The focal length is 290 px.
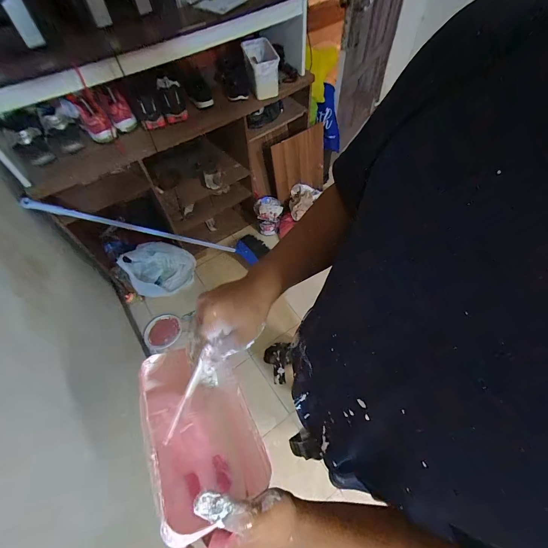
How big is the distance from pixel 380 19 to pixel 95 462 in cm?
245.3

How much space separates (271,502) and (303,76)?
5.068 feet

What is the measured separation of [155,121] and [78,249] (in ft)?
2.014

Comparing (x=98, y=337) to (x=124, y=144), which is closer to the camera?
(x=124, y=144)

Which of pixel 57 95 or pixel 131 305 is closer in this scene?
pixel 57 95

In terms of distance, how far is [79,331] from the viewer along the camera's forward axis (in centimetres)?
126.4

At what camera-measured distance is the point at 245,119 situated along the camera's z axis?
1.228 metres

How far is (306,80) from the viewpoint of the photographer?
1344 mm

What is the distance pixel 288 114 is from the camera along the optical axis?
1385 mm

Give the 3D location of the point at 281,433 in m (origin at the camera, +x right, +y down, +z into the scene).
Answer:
(0.031, 0.636, 1.154)

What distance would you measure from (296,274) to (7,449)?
625mm

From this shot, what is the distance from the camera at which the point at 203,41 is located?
3.214 ft

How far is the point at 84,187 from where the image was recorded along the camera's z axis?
110.7cm

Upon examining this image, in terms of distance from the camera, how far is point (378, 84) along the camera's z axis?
2141 millimetres

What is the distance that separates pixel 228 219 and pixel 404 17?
1.935 m

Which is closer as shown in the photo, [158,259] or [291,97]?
[291,97]

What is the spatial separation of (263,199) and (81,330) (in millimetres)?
1087

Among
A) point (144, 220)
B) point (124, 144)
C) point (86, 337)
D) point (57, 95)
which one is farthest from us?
point (144, 220)

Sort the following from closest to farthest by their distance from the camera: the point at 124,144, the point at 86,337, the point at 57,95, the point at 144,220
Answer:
1. the point at 57,95
2. the point at 124,144
3. the point at 86,337
4. the point at 144,220

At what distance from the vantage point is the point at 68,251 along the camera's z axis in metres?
1.181

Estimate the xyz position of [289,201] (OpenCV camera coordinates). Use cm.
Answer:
(8.7, -40.1, 159.9)

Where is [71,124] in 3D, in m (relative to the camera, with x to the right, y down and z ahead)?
(-0.707, -0.521, 1.007)

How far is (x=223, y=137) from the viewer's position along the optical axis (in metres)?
1.228
